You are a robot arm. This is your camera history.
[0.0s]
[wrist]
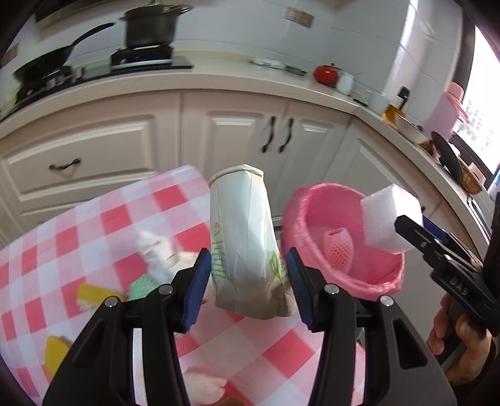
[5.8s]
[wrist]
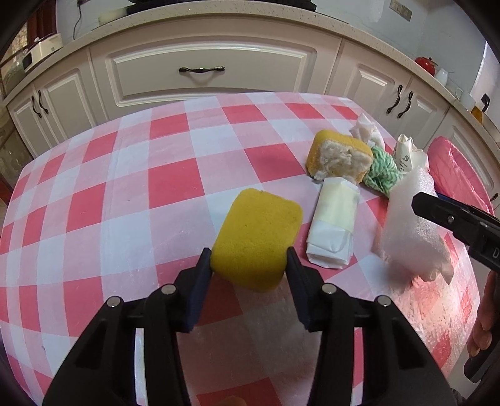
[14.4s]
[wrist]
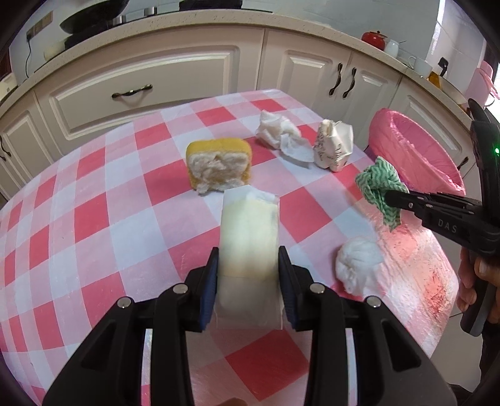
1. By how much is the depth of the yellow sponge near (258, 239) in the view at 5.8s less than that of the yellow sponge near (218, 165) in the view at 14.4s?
2.3 inches.
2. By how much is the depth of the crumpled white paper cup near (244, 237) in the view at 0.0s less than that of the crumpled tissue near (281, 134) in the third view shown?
5.6 inches.
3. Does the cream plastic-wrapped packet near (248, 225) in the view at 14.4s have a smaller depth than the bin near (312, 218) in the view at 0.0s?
Yep.
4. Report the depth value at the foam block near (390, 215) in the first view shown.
6.1 inches.
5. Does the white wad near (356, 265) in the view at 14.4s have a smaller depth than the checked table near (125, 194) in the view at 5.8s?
Yep.
